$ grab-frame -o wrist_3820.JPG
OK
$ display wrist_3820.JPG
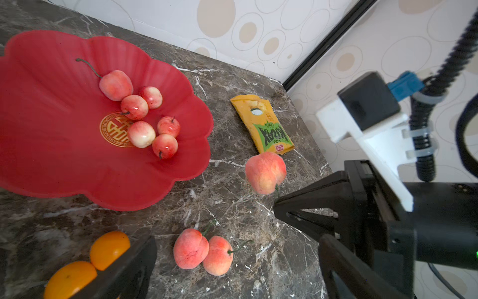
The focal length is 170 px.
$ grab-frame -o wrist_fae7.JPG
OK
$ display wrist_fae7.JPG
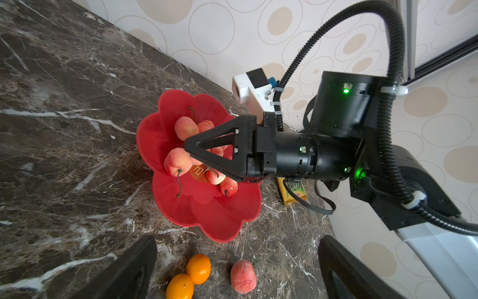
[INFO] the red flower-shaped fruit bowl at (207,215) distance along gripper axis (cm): 13.7
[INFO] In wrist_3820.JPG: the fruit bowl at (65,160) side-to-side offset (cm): 19.7 to the left
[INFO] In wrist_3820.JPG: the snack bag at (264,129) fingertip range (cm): 36.2
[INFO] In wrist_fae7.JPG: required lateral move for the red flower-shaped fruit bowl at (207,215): left
